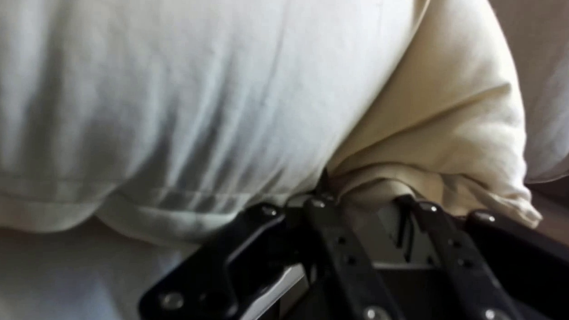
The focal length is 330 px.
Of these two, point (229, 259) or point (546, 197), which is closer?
point (229, 259)

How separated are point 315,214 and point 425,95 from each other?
0.243 feet

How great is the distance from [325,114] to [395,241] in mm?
63

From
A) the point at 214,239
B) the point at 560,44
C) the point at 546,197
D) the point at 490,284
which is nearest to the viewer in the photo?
the point at 490,284

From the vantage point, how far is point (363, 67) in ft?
0.43

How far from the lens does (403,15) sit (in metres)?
0.14

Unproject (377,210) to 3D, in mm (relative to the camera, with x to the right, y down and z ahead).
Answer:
(43, 23, 153)

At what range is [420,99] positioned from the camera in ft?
0.48

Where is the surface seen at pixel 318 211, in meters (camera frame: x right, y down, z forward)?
(0.012, 0.019, 0.121)

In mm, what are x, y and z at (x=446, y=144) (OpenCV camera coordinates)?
(71, -7, 146)

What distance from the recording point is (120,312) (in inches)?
5.17

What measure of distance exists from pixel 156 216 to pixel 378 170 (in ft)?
0.33

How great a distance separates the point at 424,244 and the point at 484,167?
0.199 feet

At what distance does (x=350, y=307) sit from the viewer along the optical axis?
0.230 ft

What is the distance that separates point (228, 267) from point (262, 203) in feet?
0.12

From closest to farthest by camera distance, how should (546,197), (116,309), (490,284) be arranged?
(490,284), (116,309), (546,197)

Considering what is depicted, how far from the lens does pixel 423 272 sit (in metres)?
0.09

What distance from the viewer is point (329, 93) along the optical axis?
0.417 ft

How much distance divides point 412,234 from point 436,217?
0.01 meters

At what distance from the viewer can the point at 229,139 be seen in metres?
0.11

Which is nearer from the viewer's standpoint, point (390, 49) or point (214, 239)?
point (214, 239)

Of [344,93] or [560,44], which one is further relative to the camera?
[560,44]

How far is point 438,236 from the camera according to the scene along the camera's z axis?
3.93 inches
